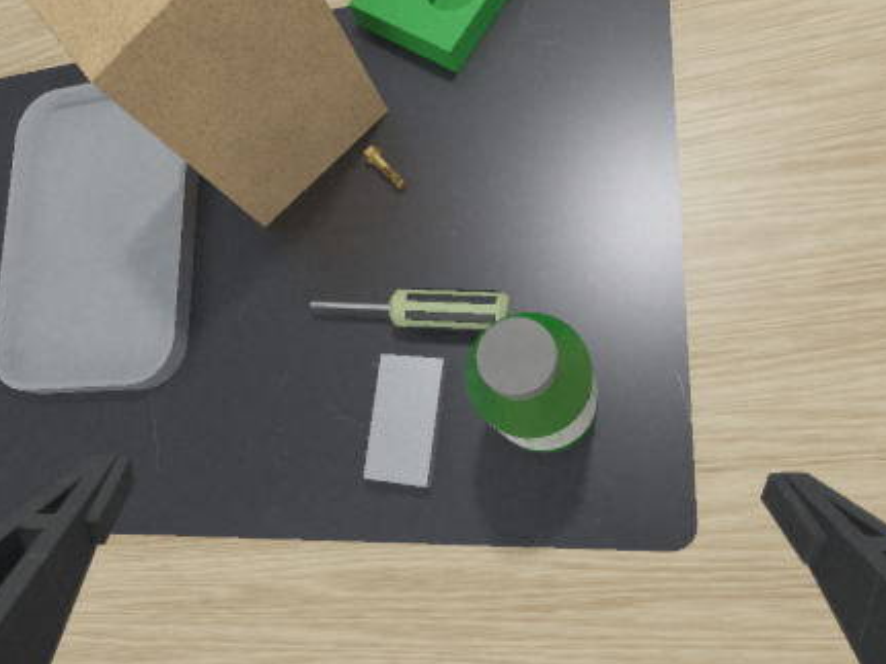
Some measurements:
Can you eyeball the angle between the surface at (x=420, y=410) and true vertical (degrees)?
90
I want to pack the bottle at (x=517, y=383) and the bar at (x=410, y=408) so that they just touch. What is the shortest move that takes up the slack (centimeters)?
2.7
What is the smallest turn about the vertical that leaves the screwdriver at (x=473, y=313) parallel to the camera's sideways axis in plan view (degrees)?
7
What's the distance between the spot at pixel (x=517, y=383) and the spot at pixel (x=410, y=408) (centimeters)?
12.2
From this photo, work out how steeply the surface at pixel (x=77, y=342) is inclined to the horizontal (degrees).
0
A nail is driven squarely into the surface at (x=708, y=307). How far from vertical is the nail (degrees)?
0
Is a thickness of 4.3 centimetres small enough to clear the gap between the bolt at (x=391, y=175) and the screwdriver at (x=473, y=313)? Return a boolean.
True
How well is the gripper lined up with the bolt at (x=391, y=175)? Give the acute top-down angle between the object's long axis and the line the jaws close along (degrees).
50
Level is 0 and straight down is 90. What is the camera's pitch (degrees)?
71
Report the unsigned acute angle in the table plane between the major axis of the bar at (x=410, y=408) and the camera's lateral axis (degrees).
83
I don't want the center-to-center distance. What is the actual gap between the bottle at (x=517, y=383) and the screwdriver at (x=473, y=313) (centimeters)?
1.5
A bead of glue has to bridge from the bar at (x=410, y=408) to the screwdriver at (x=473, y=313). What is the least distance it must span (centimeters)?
1.5
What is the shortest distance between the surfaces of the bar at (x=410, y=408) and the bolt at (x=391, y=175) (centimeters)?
9.8
